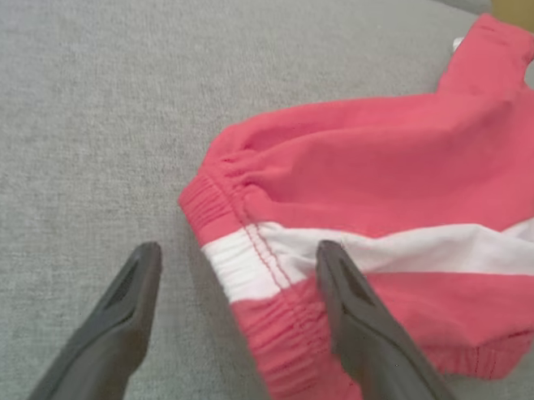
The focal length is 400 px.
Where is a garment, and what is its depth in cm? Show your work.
Location: (437, 178)
Opposite edges: (370, 98), (494, 377)
Apparent size = √((494 − 370)² + (377 − 98)²) = 305 px
True size ≈ 12.6 cm
Depth = focal length × true size ÷ apparent size = 400 × 12.6 ÷ 305 = 16.5 cm
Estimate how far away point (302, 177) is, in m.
0.137
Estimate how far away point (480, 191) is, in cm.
17.7
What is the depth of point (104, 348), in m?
0.073
